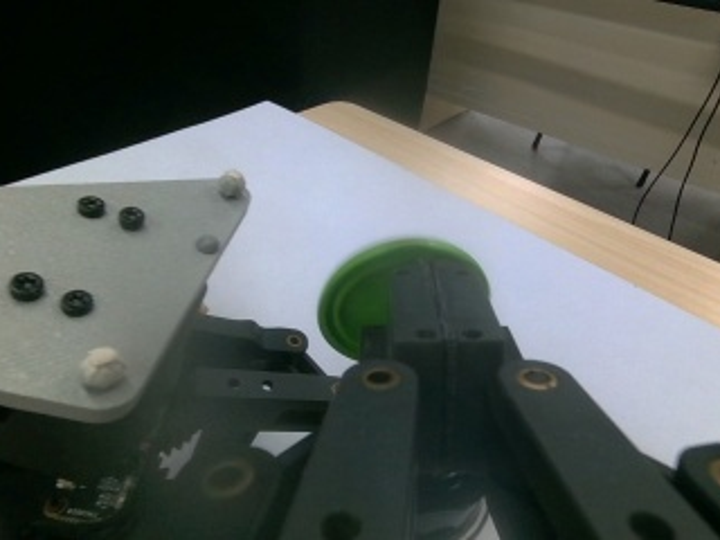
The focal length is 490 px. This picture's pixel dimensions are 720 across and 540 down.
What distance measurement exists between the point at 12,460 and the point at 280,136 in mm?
406

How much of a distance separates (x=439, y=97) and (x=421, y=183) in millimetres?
1266

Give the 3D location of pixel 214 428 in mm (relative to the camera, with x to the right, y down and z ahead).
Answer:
(-39, 42, 133)

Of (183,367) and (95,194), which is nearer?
(95,194)

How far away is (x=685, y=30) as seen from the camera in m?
1.055

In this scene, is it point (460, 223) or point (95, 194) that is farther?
point (460, 223)

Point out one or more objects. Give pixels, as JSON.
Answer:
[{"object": "lid", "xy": [363, 302]}]

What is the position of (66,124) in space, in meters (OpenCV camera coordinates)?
(-0.406, -0.201, 0.694)

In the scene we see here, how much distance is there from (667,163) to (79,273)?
4.741ft

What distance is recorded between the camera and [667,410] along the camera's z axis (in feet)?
0.763

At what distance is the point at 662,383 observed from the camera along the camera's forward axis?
0.245m

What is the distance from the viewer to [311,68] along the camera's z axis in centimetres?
92.5

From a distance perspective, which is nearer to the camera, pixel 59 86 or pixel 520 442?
pixel 520 442

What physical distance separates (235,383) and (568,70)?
4.535 feet

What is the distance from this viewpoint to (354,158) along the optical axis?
420 mm

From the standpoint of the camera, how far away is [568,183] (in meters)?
1.592

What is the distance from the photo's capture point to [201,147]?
1.420 feet

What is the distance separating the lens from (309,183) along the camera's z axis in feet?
1.280
